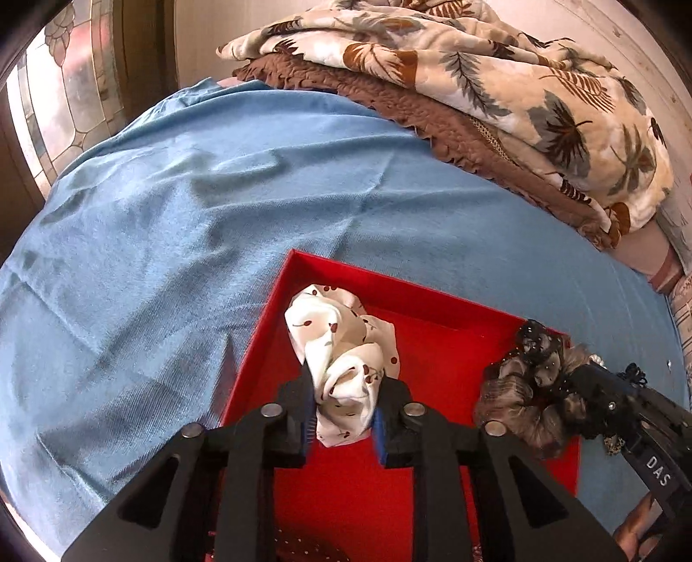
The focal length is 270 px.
- Where along the depth axis is the spot at <196, 388>, counting from the camera (cm)?
= 13.3
- Now find how far the spot at <265, 176> is from the spot at <471, 264>. (Unit: cm)
= 22.1
- The spot at <457, 334> from the spot at <307, 403>, distance (cm)?
= 14.0
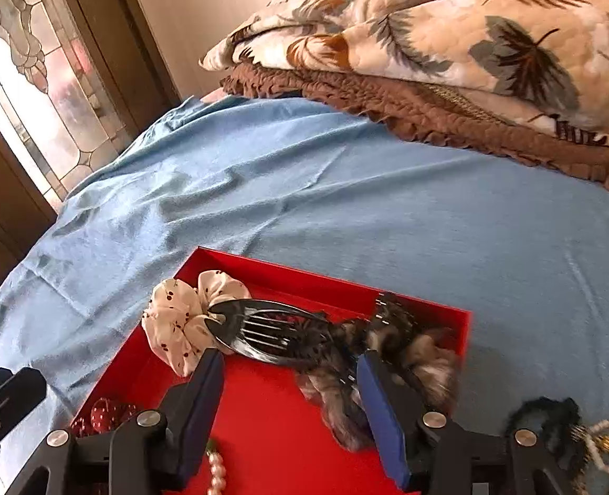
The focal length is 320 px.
- Where along the depth axis is the spot at <167, 154>, counting from the camera (cm)?
= 52.8
- Now find how far the spot at <123, 261> is from the spot at <167, 154>. (Unit: cm)
= 25.5
- The spot at <428, 303> from the spot at <473, 316>, distance (cm)?
= 5.8
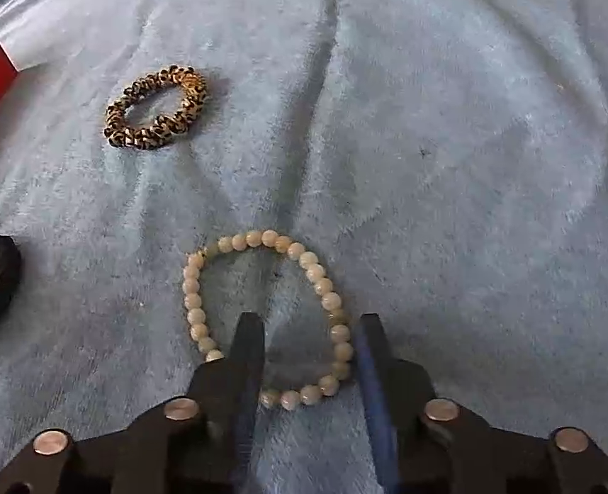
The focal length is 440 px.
- Where along the depth axis is the spot at <179, 302>, counting from the camera (cm)?
= 14.9
- Now find how far the spot at <246, 69> is from the spot at <43, 91>. (Unit: cm)
= 16.8
- The spot at <44, 101> from the spot at <300, 24>, distance (cm)?
= 18.6
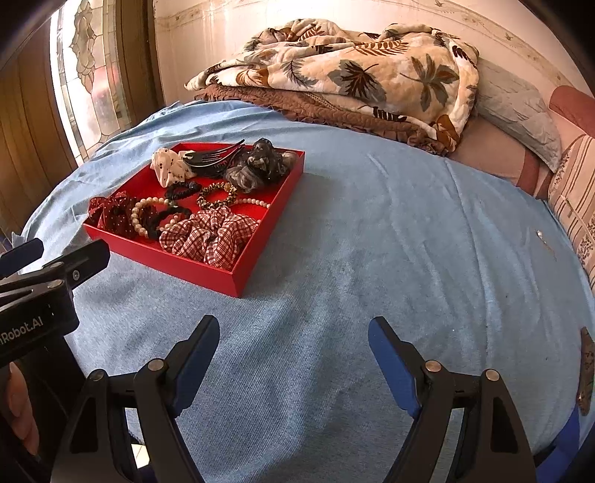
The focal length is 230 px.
- Where along the depth axis is the spot at <165, 281>, counting from the camera (cm)?
= 19.4
- Now find how far the spot at <254, 249> is from the spot at <134, 336>. (Unit: cm)
= 13.7
- The spot at <319, 159> from the spot at <437, 243>, distance (cm)?
= 23.7
